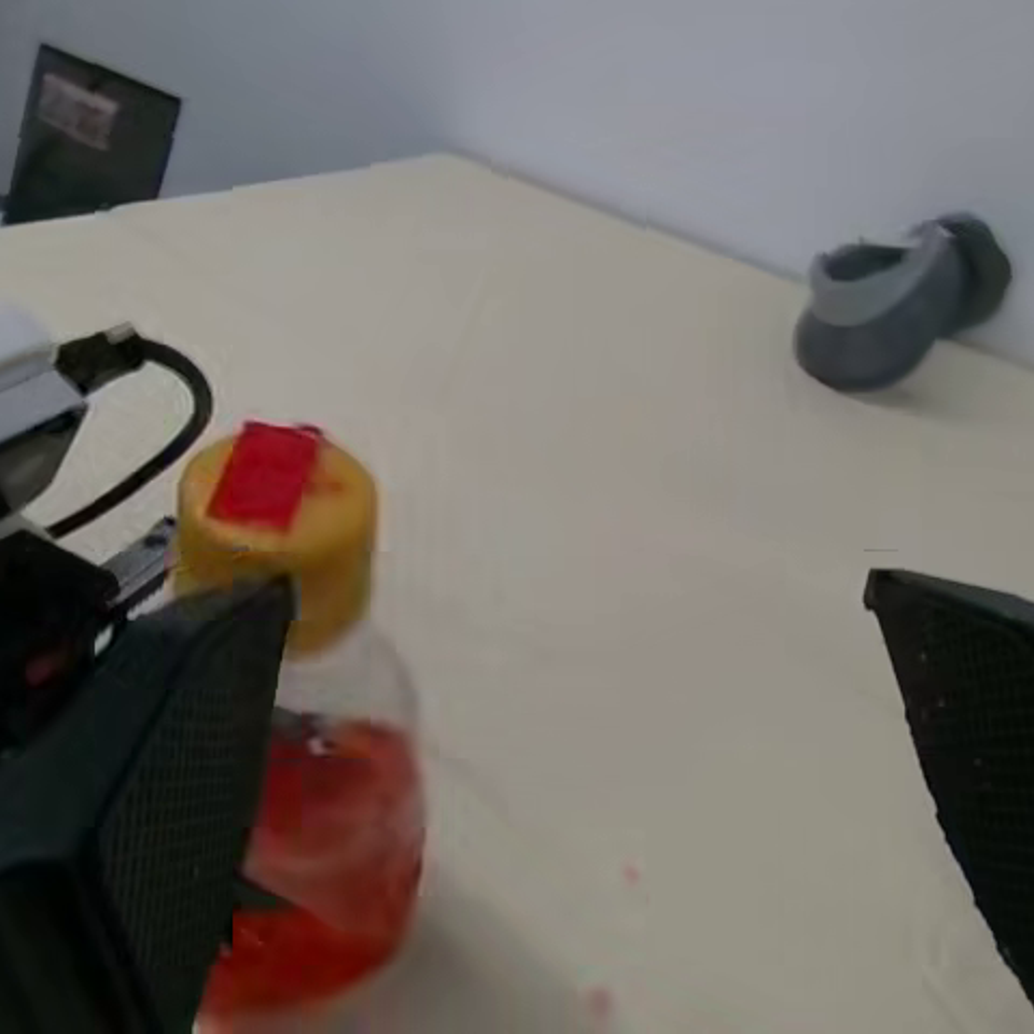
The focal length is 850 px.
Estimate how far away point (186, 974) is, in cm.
6.9
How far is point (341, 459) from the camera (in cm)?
12.2
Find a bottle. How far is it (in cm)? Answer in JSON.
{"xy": [276, 500], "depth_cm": 11.5}
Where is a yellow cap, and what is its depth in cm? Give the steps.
Pixel: (324, 548)
Opposite edges: (180, 544), (374, 548)
Apparent size = sqrt((374 - 180)^2 + (548 - 544)^2) = 194 px
Real size ≈ 2.7 cm
Distance from the camera = focal length * real size / apparent size = 850 * 2.7 / 194 = 11.8 cm
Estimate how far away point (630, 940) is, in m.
0.26
